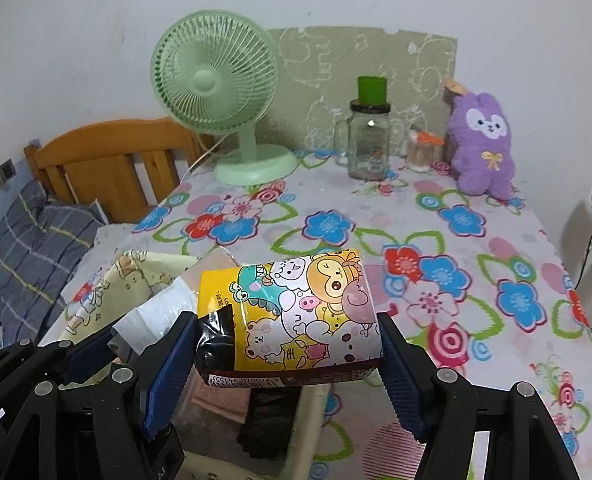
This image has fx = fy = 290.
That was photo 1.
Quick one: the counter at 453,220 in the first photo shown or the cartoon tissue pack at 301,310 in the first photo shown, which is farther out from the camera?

Farther: the counter

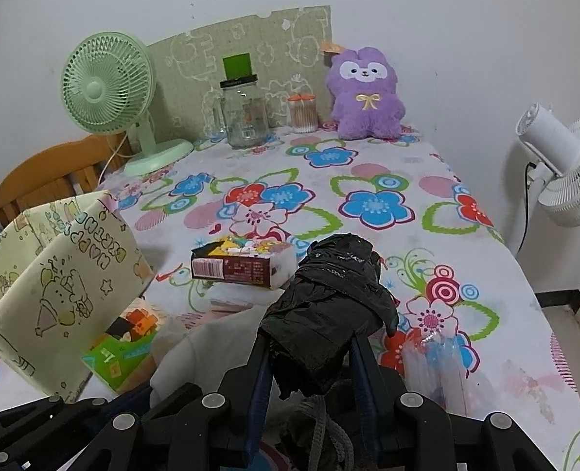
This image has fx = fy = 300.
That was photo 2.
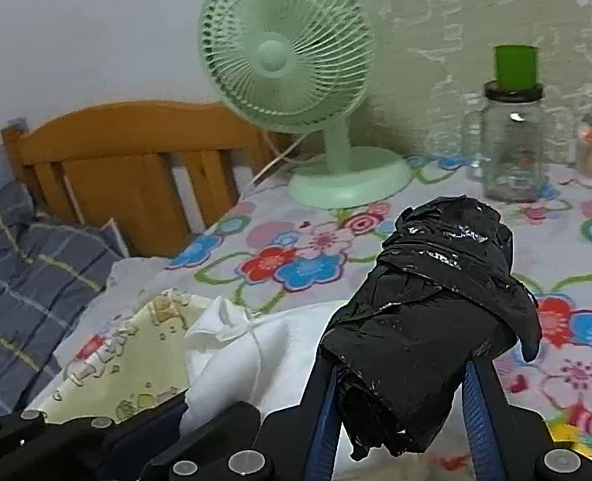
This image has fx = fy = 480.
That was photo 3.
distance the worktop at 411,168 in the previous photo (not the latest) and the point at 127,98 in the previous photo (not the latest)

Straight line: 505mm.

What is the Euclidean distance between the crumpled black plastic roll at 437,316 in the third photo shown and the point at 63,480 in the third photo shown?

About 124mm, straight-line.

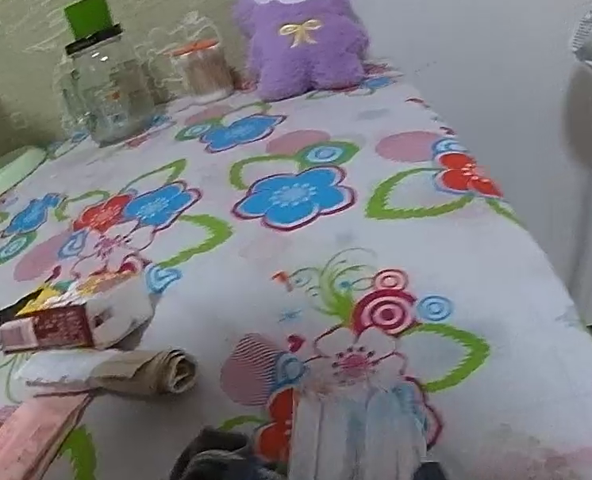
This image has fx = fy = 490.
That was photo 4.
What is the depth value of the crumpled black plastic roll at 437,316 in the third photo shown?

It's 118mm away.

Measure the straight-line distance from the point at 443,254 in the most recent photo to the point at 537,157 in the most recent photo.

About 615mm apart.

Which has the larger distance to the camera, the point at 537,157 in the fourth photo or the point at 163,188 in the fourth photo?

The point at 537,157 in the fourth photo is farther.

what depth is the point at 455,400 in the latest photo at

Close to 164mm.

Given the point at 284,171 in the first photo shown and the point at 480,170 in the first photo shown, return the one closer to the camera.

The point at 480,170 in the first photo shown is closer to the camera.

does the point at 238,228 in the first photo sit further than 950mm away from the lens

no

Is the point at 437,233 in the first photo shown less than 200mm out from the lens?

no

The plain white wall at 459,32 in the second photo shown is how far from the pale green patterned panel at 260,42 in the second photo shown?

About 450mm.

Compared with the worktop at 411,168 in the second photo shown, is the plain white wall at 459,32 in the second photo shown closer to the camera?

no

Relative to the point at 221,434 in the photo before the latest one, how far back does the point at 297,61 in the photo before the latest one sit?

346mm more distance.

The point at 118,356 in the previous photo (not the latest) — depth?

The point at 118,356 in the previous photo (not the latest) sits about 302mm away.

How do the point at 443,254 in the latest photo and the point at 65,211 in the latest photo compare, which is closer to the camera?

It looks like the point at 443,254 in the latest photo is nearer.

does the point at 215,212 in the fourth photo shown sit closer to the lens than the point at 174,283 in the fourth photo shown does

no

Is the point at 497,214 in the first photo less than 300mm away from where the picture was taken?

no

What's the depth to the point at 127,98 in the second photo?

Close to 457mm.

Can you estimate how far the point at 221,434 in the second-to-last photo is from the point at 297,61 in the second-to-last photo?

The distance is about 429mm.

